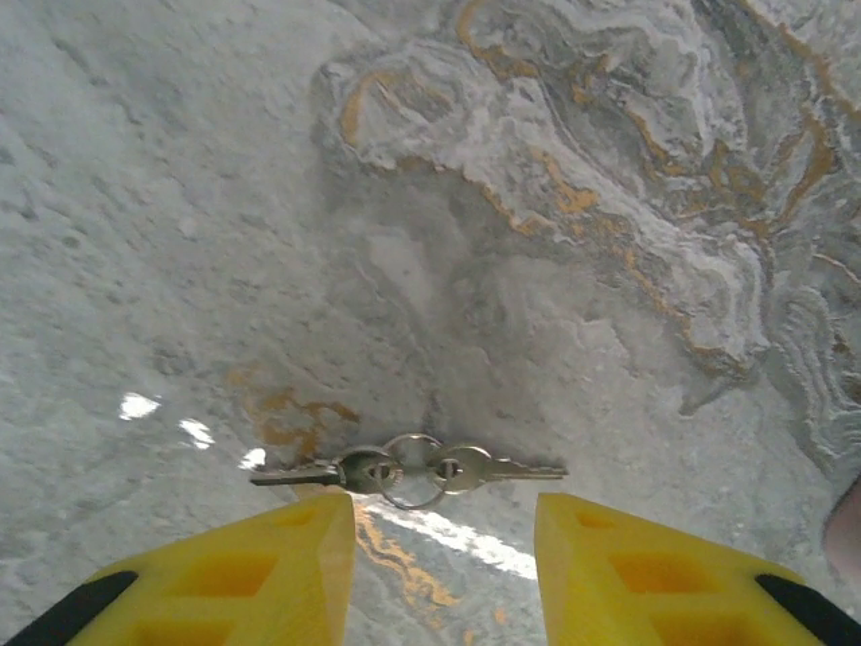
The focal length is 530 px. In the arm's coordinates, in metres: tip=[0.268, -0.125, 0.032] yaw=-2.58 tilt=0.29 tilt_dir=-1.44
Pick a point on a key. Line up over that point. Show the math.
Key: pixel (462, 467)
Going straight down, the gripper lands at: (433, 474)
Offset right in the picture ≈ 0.006 m
Offset up in the picture ≈ 0.001 m
Picture right, in the arm's axes = (cos(yaw), sin(yaw)) = (cos(-2.58), sin(-2.58)) = (-0.846, -0.533)
Picture up, in the arm's axes = (-sin(yaw), cos(yaw)) = (0.533, -0.846)
Move = offset right × picture right + offset up × picture up = 0.006 × (-0.846, -0.533) + 0.001 × (0.533, -0.846) = (-0.005, -0.004) m
Goal = tip + move = (0.268, -0.125) + (-0.005, -0.004) = (0.263, -0.129) m
Distance to move = √((-0.005)² + (-0.004)²) = 0.006 m
Lined up before moving (within 0.02 m)? 0.006 < 0.02, so yes
